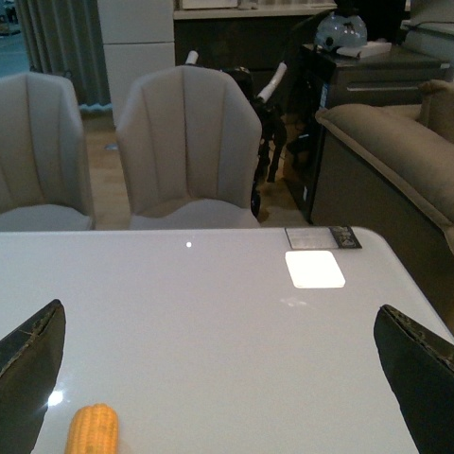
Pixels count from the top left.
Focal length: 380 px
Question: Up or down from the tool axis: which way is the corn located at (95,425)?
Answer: down

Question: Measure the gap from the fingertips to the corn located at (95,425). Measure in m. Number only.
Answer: 0.341

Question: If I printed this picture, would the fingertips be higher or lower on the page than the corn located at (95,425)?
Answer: higher

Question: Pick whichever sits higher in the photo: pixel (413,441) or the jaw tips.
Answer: the jaw tips

